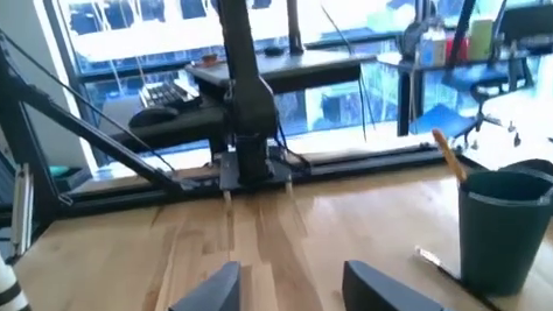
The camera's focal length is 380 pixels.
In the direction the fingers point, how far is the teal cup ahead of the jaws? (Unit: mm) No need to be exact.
Approximately 205 mm.
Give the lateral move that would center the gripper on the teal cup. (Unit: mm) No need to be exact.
Right: 203 mm.
